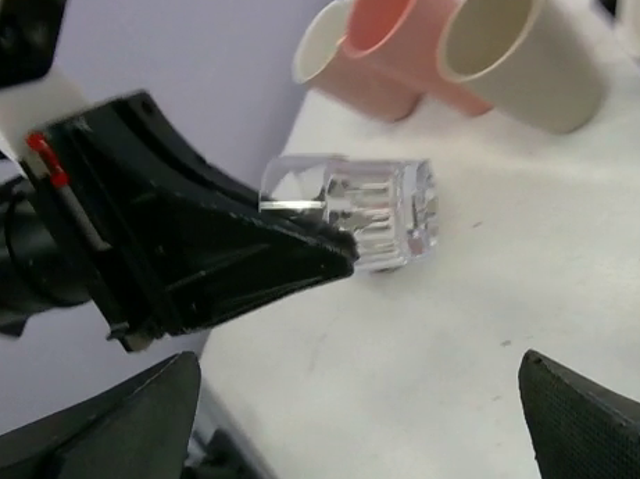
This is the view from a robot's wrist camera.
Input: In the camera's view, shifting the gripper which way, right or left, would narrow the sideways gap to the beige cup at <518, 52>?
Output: Right
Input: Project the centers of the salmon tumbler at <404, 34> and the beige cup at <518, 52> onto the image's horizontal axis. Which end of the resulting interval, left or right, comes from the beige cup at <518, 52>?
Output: Right
